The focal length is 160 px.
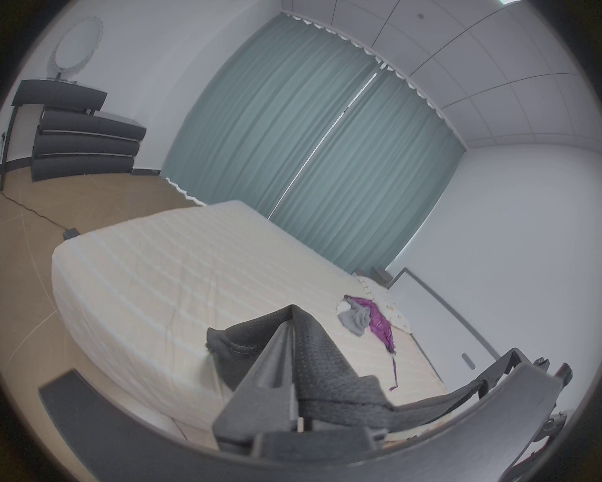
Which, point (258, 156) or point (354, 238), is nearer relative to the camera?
point (258, 156)

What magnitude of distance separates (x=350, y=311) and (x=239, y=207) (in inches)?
46.33

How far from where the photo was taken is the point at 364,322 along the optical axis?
78.6 centimetres

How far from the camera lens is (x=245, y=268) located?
27.04 inches

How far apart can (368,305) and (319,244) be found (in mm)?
1139

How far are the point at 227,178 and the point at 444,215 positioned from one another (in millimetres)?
2661

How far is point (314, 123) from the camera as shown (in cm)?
154.6

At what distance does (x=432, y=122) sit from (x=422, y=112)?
7.53 inches

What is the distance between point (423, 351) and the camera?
3.224 ft

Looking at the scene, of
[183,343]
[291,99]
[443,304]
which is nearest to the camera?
[183,343]

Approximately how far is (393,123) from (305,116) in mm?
1059

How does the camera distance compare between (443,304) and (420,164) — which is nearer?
(443,304)

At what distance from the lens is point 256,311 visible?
52.0 centimetres

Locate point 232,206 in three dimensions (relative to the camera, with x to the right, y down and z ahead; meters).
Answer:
(-0.557, -0.283, 1.260)

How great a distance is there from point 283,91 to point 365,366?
7.997 ft

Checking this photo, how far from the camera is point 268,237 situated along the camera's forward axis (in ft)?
3.89

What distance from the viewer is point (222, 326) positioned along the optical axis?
389 mm

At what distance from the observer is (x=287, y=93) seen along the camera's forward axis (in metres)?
1.43

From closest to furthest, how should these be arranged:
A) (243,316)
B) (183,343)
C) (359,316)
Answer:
(183,343), (243,316), (359,316)

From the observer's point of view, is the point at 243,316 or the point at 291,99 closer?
the point at 243,316

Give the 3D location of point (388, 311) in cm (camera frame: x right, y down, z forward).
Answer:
(73.6, 58.6, 118.9)

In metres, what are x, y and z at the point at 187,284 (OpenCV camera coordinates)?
(-0.340, 0.130, 0.419)

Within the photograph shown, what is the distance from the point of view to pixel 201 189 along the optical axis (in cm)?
175.7
